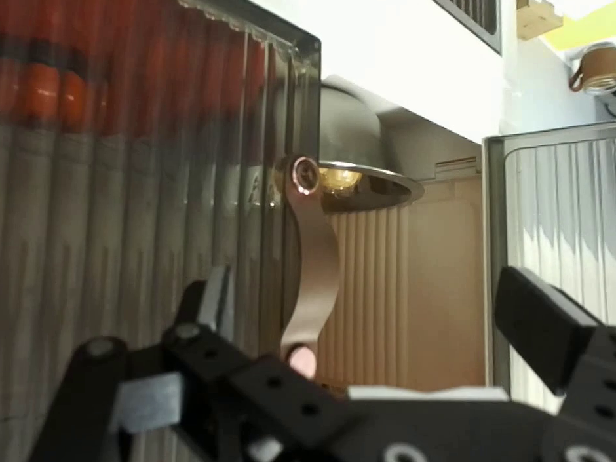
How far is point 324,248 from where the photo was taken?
0.192 m

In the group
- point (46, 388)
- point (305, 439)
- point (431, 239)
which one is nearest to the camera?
point (305, 439)

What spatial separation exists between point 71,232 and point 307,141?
0.341 feet

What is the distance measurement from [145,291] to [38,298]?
31mm

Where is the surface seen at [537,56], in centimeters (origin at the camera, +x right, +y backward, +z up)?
(59.0, -129.8, 45.4)

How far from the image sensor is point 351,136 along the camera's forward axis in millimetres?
337

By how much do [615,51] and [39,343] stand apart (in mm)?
1717

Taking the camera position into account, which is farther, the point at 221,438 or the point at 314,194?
the point at 314,194

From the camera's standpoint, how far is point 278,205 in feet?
0.615

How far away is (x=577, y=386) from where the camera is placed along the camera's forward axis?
96 millimetres

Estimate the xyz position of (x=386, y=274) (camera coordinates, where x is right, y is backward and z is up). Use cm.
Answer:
(7.1, -44.6, -4.0)

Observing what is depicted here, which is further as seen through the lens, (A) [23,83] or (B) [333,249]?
(B) [333,249]

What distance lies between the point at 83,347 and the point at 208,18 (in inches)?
4.81

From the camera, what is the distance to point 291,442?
0.268ft

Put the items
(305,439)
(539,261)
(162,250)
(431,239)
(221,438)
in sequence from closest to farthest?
(305,439)
(221,438)
(162,250)
(539,261)
(431,239)

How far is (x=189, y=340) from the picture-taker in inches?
4.36

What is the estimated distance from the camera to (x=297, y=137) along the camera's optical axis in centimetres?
19.9

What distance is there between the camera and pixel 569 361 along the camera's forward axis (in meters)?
0.132

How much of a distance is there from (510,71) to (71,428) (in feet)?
1.267

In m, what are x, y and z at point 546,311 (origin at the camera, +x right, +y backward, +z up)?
(0.066, -0.139, -0.022)

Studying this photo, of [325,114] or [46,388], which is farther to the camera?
[325,114]

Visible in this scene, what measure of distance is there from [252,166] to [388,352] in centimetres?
30.0

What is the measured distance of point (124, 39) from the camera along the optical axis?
147mm
